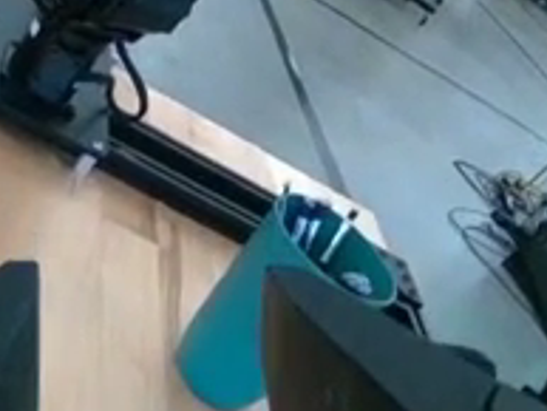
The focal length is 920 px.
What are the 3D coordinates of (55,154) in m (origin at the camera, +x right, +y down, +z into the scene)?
(-0.164, -0.038, 0.673)

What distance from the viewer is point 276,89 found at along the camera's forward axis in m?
3.79

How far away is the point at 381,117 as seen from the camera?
4.34 m

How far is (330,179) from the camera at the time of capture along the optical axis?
3.41 metres

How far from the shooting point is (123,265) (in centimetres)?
62.3

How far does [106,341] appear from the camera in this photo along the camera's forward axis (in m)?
0.55

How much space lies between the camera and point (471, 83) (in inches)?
217.13

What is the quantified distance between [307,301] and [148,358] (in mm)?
483

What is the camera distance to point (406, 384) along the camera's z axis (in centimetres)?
7.9

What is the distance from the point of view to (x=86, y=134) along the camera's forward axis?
671 millimetres

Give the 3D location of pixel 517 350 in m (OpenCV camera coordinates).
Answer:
(0.782, 0.475, 3.352)

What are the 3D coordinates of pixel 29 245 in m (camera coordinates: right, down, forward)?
(-0.155, 0.026, 0.570)

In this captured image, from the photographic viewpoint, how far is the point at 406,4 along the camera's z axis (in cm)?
558.5
